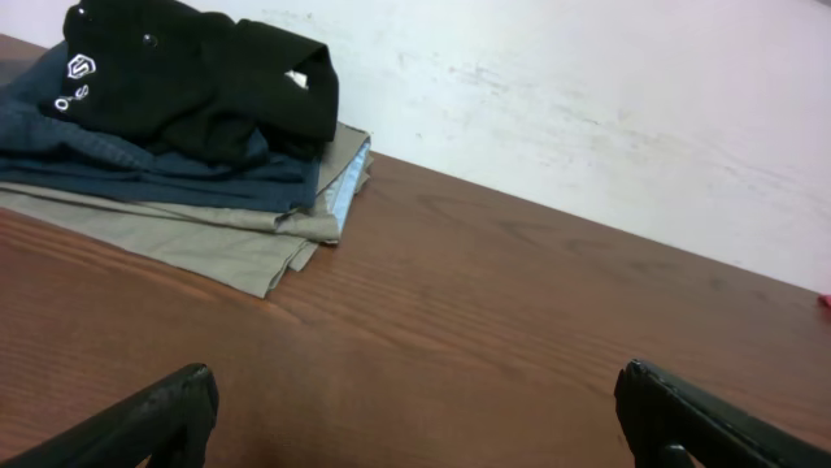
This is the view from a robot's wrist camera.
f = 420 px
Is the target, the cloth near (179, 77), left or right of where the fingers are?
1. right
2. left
2
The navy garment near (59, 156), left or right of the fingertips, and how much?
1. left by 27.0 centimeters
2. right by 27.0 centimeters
1
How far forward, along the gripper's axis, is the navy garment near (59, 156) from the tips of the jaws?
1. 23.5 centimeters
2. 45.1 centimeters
1
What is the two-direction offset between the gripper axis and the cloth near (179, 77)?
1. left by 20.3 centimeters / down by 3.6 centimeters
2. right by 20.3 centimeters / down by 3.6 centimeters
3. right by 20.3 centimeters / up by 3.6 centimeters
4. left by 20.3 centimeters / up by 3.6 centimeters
4
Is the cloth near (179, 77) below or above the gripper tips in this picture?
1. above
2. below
1
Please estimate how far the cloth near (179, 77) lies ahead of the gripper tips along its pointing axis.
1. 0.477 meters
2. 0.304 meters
2
